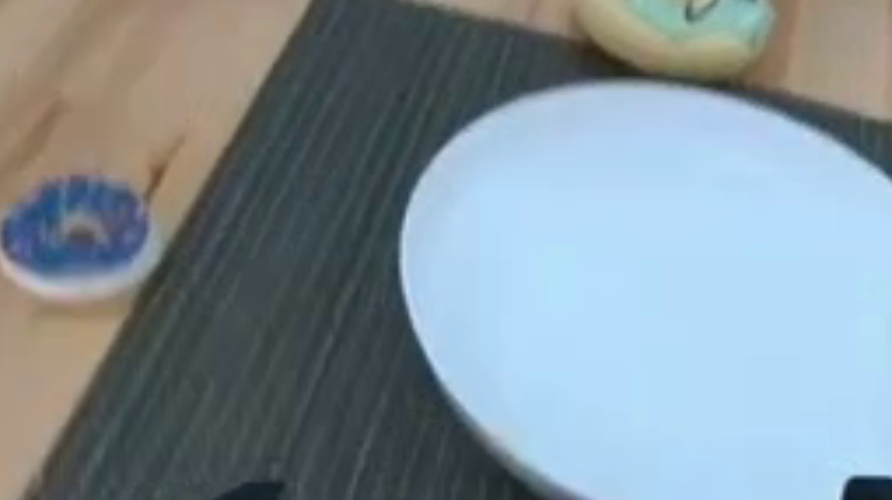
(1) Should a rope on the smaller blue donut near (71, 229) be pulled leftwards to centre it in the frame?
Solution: no
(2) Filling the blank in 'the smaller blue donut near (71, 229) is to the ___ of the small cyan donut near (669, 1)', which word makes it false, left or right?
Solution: right
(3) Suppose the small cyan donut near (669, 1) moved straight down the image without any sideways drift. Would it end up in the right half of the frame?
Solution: yes
